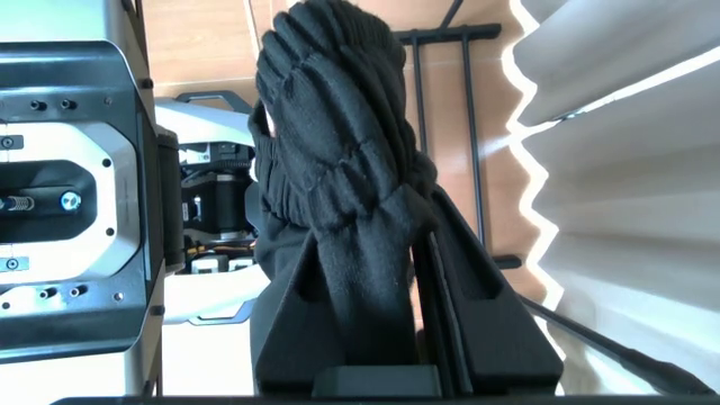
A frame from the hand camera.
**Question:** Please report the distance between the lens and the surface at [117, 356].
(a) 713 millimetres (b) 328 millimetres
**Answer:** (b)

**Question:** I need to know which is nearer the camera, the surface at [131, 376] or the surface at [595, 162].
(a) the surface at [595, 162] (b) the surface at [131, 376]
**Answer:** (b)

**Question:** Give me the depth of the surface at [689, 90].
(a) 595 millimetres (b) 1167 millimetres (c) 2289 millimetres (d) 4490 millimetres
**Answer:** (a)

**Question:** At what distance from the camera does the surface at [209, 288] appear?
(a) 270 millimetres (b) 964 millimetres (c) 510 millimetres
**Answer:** (b)

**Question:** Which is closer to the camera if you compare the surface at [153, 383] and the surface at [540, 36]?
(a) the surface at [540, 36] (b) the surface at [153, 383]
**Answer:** (b)

